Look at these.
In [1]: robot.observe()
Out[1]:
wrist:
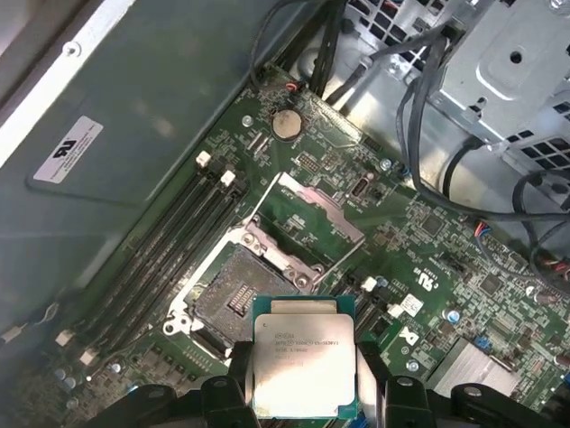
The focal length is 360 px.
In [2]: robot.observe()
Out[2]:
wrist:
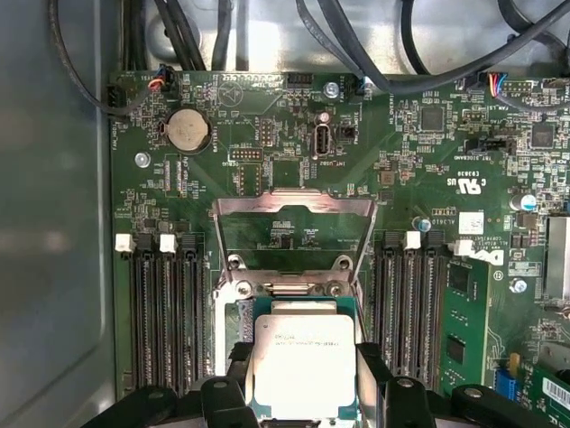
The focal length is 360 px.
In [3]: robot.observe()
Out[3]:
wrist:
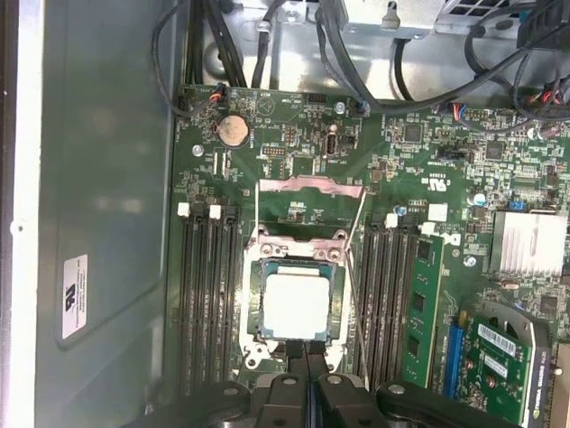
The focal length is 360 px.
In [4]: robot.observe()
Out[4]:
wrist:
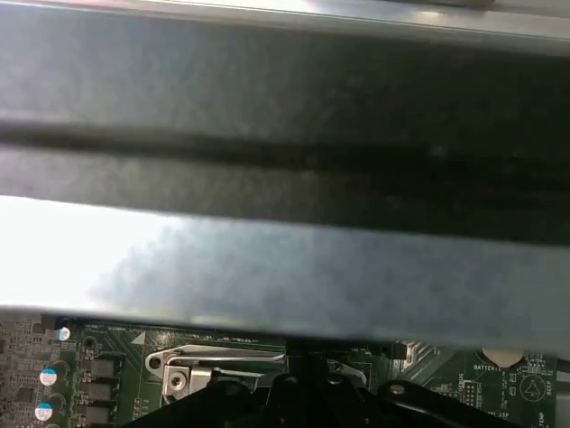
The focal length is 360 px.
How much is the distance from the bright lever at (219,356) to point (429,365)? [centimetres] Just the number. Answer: 9.9
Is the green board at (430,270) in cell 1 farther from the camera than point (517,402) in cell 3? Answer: yep
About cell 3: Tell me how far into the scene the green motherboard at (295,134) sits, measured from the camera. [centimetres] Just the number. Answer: 24.6
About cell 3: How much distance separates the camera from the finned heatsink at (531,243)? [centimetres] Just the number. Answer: 24.2
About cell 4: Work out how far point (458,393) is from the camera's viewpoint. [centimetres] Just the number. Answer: 16.7
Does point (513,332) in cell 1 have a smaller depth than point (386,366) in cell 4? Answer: nope
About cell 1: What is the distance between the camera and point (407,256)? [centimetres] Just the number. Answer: 24.9
